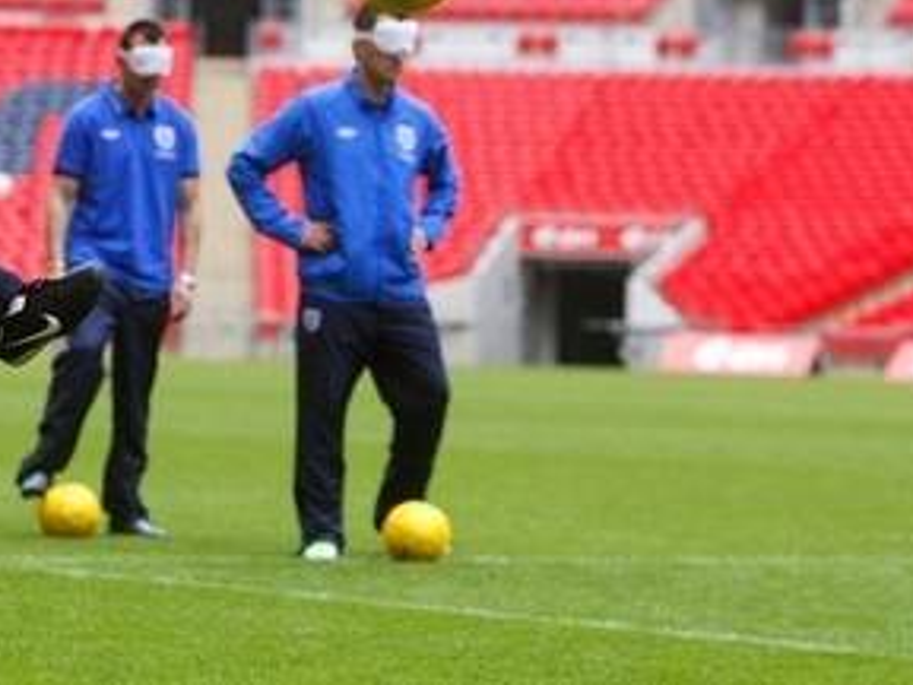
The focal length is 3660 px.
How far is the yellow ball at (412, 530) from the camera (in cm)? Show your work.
Edge pixels: (379, 532), (453, 533)
Actual size ~ 32.1 cm
Size in the image = sqrt((453 - 379)**2 + (533 - 532)**2) = 74 px
Distance from the camera = focal length * actual size / size in the image = 3660 * 32.1 / 74 = 1587.6 cm
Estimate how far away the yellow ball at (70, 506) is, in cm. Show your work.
Edge pixels: (37, 512), (103, 512)
Actual size ~ 31.5 cm
Size in the image = 103 - 37 = 66 px
Distance from the camera = focal length * actual size / size in the image = 3660 * 31.5 / 66 = 1746.8 cm
